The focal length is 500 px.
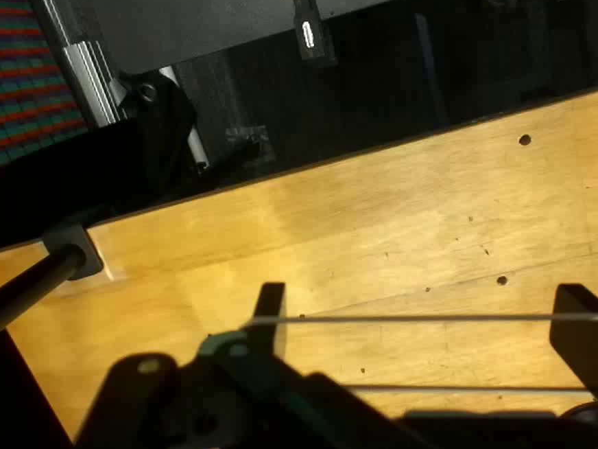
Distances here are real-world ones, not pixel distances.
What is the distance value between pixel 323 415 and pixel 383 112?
1274 mm

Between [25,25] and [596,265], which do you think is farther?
[25,25]

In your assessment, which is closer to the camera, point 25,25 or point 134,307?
point 134,307

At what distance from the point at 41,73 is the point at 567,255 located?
118.1 centimetres

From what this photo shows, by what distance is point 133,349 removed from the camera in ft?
1.80

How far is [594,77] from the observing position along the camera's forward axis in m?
1.19

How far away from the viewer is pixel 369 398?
0.53 metres

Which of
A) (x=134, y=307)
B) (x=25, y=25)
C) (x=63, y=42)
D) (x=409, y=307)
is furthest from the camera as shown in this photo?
(x=63, y=42)

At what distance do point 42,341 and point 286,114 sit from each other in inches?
36.19

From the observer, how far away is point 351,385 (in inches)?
20.74

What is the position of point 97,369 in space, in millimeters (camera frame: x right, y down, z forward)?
(-222, 160, 568)

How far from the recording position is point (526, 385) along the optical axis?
1.631 feet

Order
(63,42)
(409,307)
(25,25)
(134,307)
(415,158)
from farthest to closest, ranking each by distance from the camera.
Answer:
(63,42), (25,25), (134,307), (409,307), (415,158)

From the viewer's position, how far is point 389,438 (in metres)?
0.08

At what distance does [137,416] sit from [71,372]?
0.55 m

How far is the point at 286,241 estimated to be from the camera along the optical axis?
0.48 m

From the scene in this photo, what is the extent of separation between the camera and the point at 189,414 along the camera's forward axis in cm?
11.1

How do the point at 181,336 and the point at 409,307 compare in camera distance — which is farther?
the point at 181,336

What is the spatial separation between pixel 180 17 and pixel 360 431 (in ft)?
2.15

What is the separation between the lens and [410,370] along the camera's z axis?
20.08 inches

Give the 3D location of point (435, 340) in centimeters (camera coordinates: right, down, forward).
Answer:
(13.7, 11.6, 49.3)

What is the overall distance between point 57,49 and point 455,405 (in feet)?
4.04

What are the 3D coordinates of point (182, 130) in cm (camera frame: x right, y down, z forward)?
(-31.5, -25.6, 139.7)
